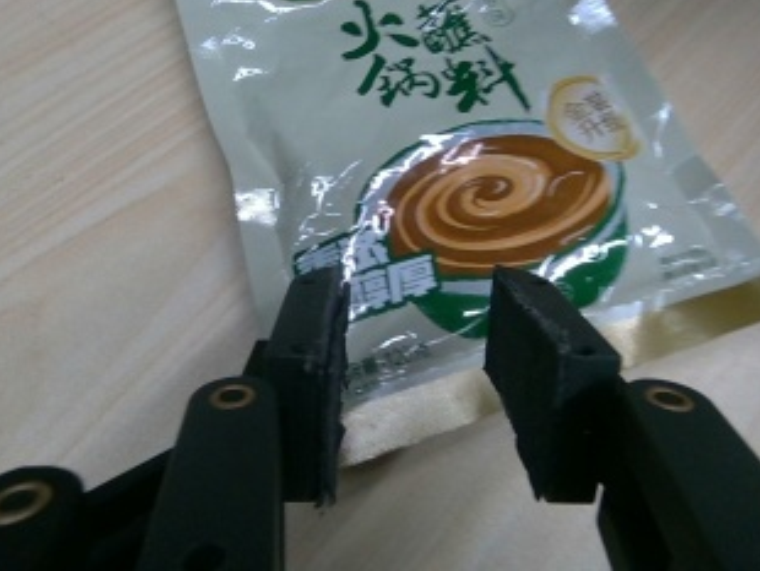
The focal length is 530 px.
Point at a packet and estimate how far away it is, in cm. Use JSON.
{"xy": [452, 136], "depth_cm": 13.8}
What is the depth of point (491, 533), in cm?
11.8
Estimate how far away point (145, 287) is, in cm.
13.6
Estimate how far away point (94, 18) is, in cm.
16.9
